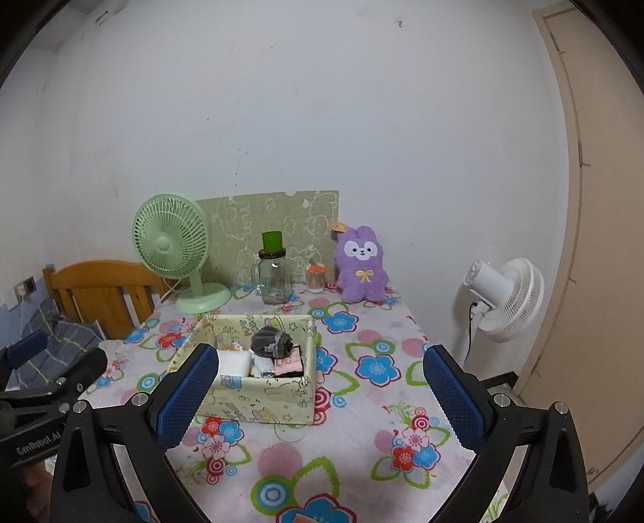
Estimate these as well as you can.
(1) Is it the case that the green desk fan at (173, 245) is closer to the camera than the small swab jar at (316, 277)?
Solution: yes
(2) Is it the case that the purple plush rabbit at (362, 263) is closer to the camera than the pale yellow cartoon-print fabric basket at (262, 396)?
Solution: no
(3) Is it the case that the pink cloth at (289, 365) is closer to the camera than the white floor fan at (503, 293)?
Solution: yes
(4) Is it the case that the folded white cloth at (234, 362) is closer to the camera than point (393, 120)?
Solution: yes
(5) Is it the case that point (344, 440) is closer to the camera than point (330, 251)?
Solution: yes
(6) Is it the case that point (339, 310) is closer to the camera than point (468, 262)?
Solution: yes
